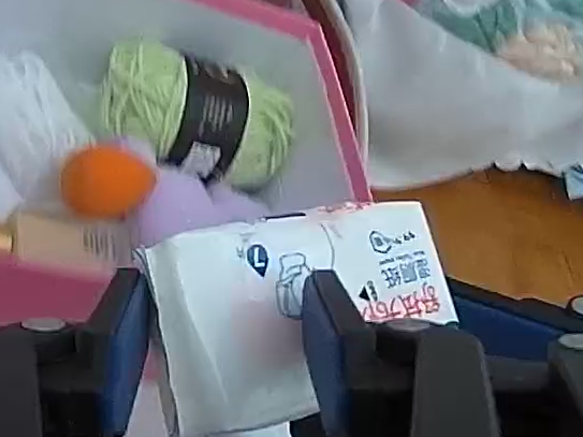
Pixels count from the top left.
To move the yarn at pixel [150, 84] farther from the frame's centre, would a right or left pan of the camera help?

right

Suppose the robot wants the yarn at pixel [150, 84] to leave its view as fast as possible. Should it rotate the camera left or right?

right

